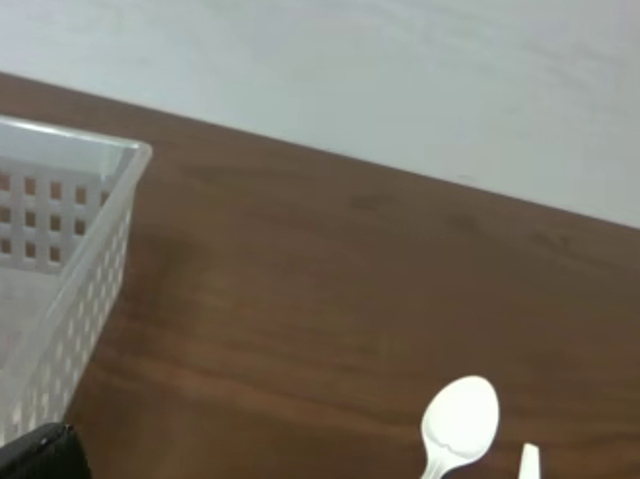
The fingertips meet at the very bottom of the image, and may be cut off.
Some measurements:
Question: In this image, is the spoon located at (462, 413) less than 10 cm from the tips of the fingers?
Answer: no

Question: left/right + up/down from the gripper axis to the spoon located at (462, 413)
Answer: right 4.8 cm, down 15.6 cm

